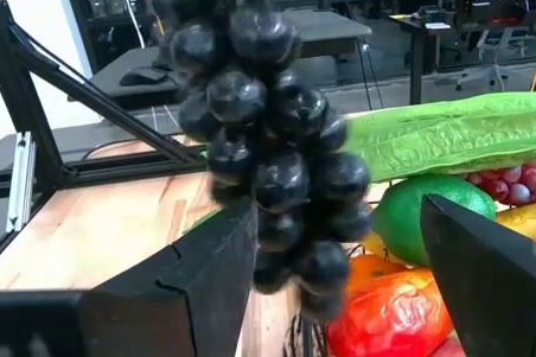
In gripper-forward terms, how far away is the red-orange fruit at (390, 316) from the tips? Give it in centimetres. 7.5 centimetres
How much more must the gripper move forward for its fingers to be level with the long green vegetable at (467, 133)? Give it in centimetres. 14.9 centimetres
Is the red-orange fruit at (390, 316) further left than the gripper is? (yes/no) no
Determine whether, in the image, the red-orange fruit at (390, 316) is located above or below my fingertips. below
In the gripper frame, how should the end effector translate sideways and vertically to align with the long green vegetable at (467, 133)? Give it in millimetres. right by 97 millimetres, down by 29 millimetres
